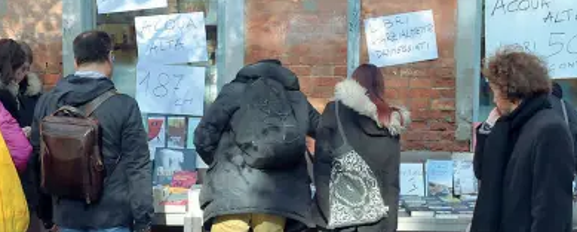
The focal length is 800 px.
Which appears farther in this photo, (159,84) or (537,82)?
(159,84)

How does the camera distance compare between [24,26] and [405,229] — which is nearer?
[405,229]

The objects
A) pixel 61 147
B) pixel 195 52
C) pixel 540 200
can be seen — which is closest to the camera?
pixel 540 200

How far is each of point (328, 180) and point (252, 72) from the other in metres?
0.75

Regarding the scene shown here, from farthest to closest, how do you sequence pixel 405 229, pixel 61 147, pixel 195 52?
pixel 195 52 > pixel 405 229 > pixel 61 147

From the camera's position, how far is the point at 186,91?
19.2 ft

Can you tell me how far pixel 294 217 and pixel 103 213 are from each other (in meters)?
1.05

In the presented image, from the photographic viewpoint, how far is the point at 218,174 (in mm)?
4564

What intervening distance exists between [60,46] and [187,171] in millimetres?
1301

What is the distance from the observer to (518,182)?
3.27 metres

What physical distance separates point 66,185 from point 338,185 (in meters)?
1.46

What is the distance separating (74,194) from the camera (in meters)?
4.20

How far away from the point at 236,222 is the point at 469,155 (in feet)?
6.15

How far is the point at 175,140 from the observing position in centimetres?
584

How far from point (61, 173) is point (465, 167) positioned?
8.88 feet

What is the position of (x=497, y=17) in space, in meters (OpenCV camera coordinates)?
(1.47, -0.70, 5.61)

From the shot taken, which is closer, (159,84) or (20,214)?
(20,214)

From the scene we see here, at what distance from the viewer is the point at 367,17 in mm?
5587

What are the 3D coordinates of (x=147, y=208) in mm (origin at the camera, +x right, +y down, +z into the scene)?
(-757, 500, 4360)

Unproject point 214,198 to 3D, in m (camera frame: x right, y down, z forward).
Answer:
(-0.42, 0.47, 4.55)

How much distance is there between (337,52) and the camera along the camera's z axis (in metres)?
5.62

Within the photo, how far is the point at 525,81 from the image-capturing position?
131 inches

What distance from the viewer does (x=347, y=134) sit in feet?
14.7
